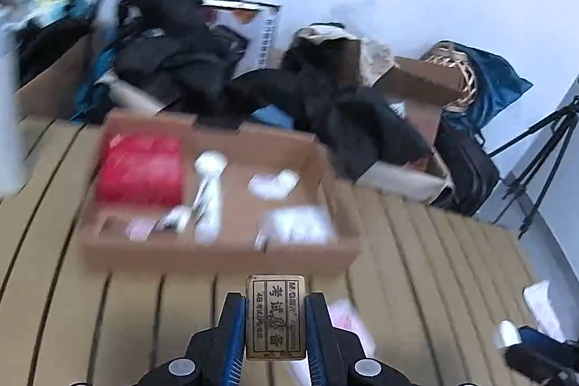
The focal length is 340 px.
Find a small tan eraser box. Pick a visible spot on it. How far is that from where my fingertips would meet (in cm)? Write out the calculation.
Where the fingertips would meet: at (272, 305), depth ≈ 13.1 cm
Small tan eraser box: at (275, 315), depth ≈ 11.4 cm
Ahead = object depth - fingertip depth = 11.4 - 13.1 = -1.7 cm
Right of the fingertips ≈ 0.1 cm
Down from the fingertips ≈ -0.1 cm
Distance = √(ahead² + right² + down²) = √((-1.7)² + 0.1² + (-0.1)²) = 1.7 cm
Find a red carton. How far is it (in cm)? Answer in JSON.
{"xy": [141, 171], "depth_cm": 39.3}
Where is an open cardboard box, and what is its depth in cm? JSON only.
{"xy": [216, 254], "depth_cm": 33.5}
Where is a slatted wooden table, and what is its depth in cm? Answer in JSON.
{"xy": [16, 306], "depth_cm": 26.4}
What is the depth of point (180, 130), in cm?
44.8
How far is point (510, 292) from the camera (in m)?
0.551
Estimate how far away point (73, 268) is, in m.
0.318
